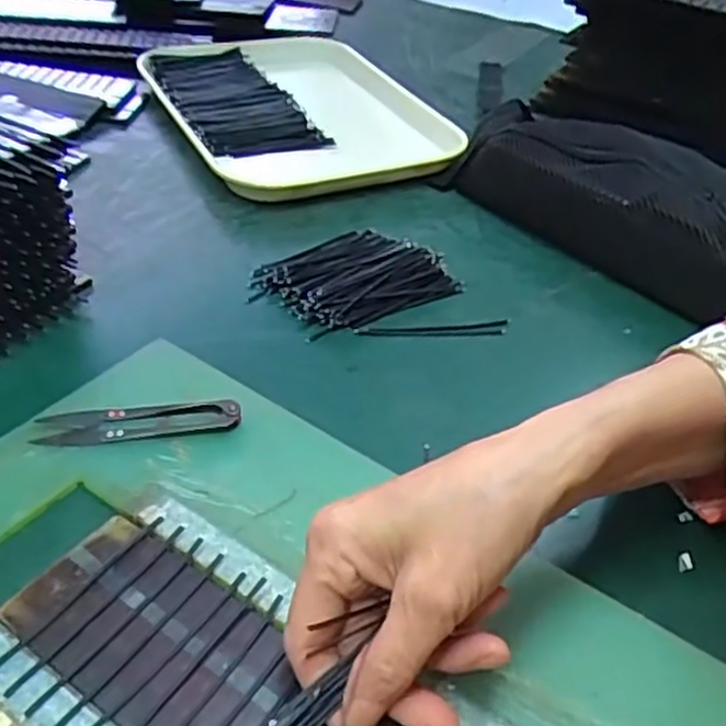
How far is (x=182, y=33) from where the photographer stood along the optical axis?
753 millimetres

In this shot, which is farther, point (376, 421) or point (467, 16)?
point (467, 16)

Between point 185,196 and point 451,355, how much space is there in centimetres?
24.2

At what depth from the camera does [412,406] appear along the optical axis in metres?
0.429

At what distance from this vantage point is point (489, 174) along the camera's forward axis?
0.602 m

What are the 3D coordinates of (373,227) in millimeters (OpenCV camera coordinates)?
(8, -100, 559)

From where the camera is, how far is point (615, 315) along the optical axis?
507 mm

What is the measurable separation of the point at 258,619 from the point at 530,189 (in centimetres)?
38.6

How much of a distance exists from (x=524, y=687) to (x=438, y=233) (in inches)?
14.14

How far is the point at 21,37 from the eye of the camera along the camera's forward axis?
2.285 ft

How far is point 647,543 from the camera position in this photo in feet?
1.204

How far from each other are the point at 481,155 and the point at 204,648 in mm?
442

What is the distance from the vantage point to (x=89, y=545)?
33.2 cm

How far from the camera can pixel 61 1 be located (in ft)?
2.550

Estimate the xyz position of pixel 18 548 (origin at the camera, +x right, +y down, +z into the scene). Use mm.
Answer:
(-151, 81, 330)

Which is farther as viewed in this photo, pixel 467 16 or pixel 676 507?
pixel 467 16

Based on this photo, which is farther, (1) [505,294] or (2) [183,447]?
(1) [505,294]

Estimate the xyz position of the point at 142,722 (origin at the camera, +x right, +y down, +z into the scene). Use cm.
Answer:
(-8.2, 13.3, 27.9)

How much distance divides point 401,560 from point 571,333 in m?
0.271

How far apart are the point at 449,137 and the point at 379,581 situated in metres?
0.485

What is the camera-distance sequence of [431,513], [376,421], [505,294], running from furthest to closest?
[505,294]
[376,421]
[431,513]

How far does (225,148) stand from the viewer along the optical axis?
616 millimetres

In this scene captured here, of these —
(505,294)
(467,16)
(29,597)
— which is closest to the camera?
(29,597)
